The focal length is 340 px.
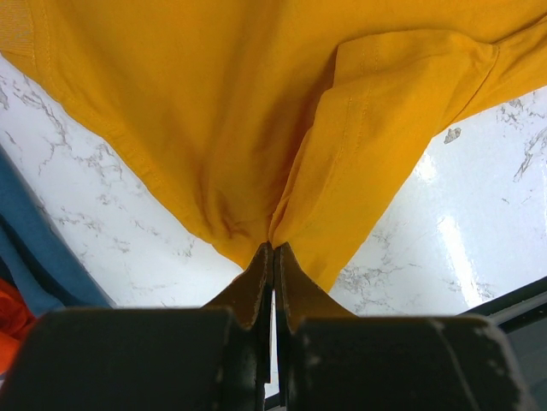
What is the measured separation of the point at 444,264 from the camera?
0.232 meters

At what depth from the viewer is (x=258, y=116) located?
169mm

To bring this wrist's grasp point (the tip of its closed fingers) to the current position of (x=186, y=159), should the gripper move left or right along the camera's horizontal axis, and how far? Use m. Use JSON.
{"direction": "left", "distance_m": 0.049}

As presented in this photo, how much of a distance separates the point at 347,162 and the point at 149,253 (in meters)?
0.135

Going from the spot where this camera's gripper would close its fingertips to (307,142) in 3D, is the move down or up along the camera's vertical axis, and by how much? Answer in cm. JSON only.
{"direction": "up", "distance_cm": 4.9}

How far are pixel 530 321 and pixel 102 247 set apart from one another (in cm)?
32.0

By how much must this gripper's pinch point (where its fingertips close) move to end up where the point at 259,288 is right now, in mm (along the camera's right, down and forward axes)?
(-3, 4, -59)

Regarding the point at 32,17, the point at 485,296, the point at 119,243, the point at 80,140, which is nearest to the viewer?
the point at 32,17

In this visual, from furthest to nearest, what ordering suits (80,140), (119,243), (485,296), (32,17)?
1. (485,296)
2. (119,243)
3. (80,140)
4. (32,17)

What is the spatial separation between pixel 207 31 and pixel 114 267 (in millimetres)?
152

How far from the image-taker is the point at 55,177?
0.187 meters

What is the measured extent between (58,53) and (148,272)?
0.432 feet

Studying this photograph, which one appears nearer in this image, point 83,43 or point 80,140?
point 83,43

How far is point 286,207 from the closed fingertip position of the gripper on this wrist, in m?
0.026

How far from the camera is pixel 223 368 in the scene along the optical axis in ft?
0.114

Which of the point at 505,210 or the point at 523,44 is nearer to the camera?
the point at 523,44

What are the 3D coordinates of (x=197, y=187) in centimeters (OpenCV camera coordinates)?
(-4.5, -1.1, 18.9)

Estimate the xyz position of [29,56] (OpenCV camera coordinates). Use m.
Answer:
(-0.114, -0.069, 0.152)

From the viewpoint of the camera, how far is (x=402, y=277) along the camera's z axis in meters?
0.234

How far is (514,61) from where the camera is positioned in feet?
0.557

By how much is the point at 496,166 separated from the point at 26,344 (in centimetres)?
23.5

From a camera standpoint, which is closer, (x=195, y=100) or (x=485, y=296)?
(x=195, y=100)

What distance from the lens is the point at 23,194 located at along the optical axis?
0.185m

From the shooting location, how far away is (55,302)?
19.6 centimetres

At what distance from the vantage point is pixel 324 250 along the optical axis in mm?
186

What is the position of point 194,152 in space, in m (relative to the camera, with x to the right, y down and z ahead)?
(-0.046, -0.029, 0.183)

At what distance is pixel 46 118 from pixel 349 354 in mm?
200
